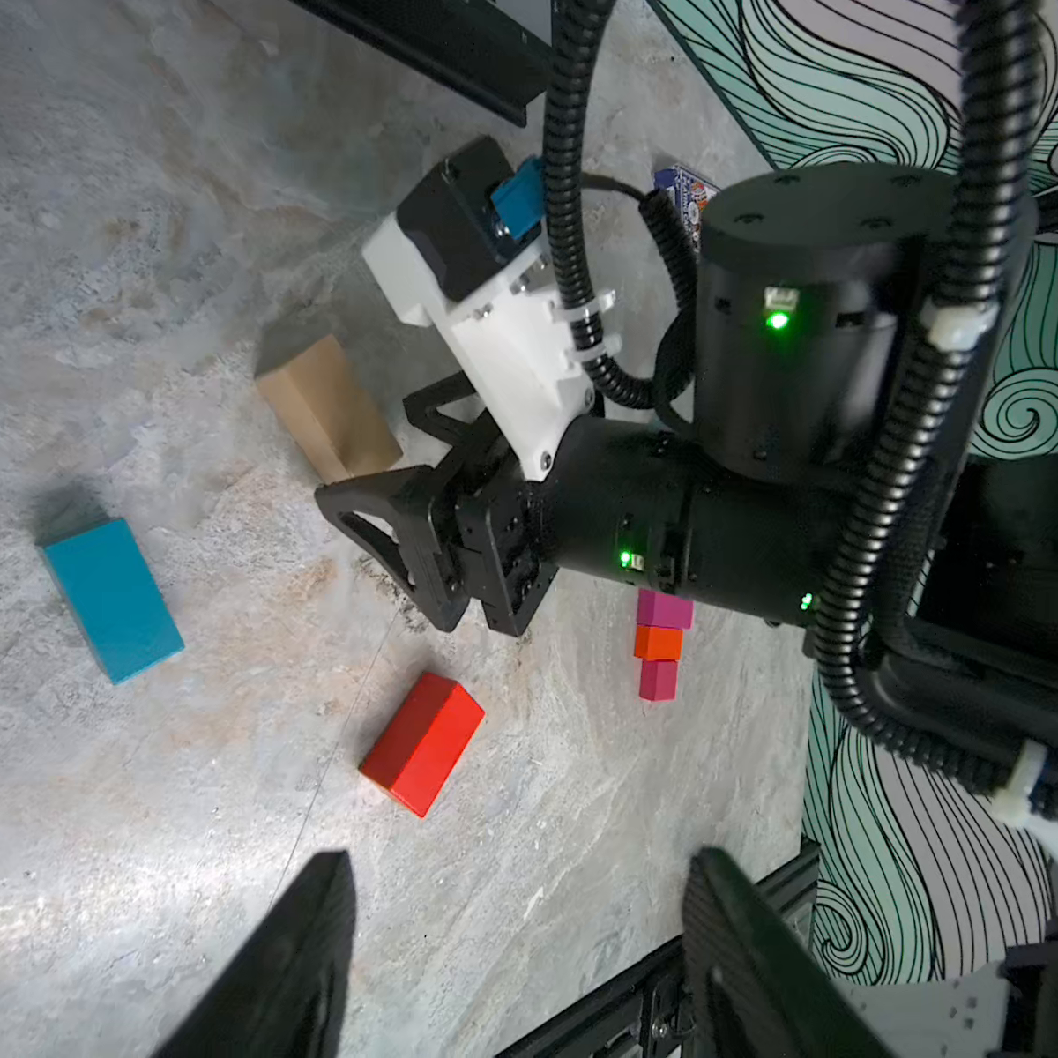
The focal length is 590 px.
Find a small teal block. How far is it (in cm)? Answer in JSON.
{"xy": [100, 567], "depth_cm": 20.2}
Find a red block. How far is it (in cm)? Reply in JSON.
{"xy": [417, 751], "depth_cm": 29.1}
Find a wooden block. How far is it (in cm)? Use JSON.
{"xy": [311, 391], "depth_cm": 24.7}
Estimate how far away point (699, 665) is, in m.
0.536
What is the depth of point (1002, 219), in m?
0.105
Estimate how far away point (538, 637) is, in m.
0.388
